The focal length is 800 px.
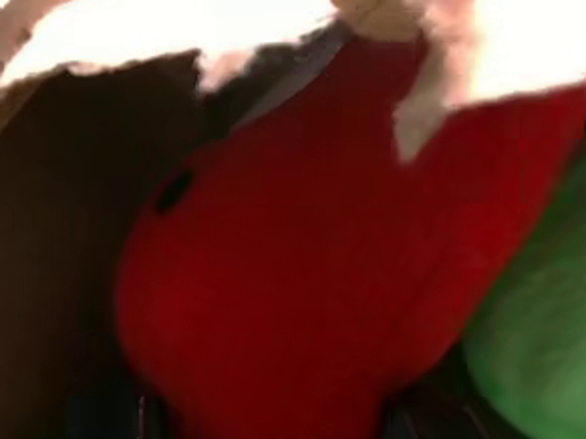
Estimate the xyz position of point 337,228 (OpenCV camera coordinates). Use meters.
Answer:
(0.004, 0.001, 0.073)

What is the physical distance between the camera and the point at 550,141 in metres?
0.08

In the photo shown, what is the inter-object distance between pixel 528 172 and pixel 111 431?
0.05 meters

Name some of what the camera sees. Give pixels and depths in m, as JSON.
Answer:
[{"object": "red plush toy", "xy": [299, 301], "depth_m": 0.073}]

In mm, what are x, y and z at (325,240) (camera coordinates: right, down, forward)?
(3, 2, 73)

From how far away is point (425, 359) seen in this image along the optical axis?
3.15 inches

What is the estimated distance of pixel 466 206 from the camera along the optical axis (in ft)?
0.24

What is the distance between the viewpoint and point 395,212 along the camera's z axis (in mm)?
73

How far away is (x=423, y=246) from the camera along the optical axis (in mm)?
74

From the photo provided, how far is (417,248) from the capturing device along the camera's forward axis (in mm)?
74

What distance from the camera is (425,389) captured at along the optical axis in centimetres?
8.1

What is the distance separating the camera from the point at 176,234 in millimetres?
76

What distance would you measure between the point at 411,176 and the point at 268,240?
14mm

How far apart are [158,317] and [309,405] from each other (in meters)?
0.02
